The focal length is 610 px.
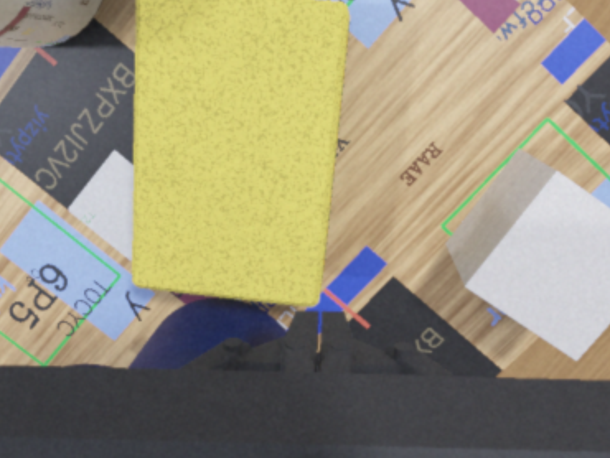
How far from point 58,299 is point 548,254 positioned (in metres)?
0.21

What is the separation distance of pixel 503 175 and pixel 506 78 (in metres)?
0.04

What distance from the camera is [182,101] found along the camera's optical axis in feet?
0.69

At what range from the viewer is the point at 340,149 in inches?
9.85

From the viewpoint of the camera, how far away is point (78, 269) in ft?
0.90

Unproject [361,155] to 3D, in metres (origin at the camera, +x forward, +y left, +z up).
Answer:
(0.250, -0.023, 0.030)

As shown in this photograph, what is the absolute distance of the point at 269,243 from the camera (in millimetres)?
222

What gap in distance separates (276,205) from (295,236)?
0.044 feet

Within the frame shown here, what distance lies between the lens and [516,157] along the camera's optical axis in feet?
0.79

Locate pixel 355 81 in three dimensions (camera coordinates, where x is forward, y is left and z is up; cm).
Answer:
(24.2, -2.0, 5.9)

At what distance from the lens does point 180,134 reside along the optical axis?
0.702 feet

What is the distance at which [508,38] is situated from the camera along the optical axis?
23.2 centimetres

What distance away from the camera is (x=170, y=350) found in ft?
0.75
